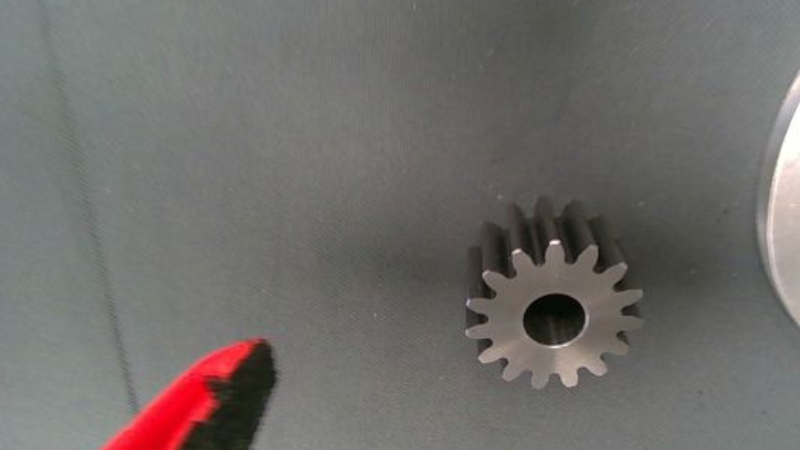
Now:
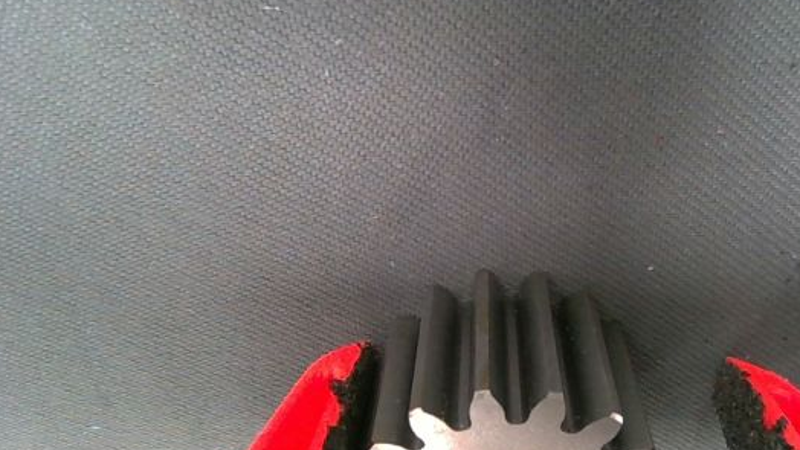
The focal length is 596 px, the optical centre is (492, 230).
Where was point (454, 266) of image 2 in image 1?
[531, 197]
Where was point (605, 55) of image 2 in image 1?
[635, 80]
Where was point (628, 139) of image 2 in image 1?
[642, 128]
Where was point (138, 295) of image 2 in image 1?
[332, 197]
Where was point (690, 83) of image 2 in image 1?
[678, 100]
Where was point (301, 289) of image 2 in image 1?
[435, 203]
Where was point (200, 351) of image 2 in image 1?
[358, 242]
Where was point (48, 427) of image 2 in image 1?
[232, 293]
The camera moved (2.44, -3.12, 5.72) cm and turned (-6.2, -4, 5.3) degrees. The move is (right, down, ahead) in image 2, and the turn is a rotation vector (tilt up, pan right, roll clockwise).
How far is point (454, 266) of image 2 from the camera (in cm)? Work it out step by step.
Same point in image 1: (531, 197)
Lens distortion: small
Without the rotation = (531, 197) rotated by (6.2, 4, -5.3) degrees = (567, 126)
Parallax in y = 126 - 266 = -140 px
Pixels from centre = 126 - 230 = -104 px
Depth = (focal length × move down - pixels from centre × move ahead) / parallax = (596 × (-3.12) - (-104) × 5.72) / (-140) = (-1859.52 - (-594.88)) / (-140) = -1264.64 / (-140) = 9.0 cm
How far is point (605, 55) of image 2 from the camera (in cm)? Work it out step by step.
Same point in image 1: (635, 80)
Lens distortion: small
Without the rotation = (635, 80) rotated by (6.2, 4, -5.3) degrees = (667, -10)
Parallax in y = -10 - 55 = -65 px
Pixels from centre = -10 - 230 = -240 px
Depth = (focal length × move down - pixels from centre × move ahead) / parallax = (596 × (-3.12) - (-240) × 5.72) / (-65) = (-1859.52 - (-1372.8)) / (-65) = -486.72 / (-65) = 7.5 cm
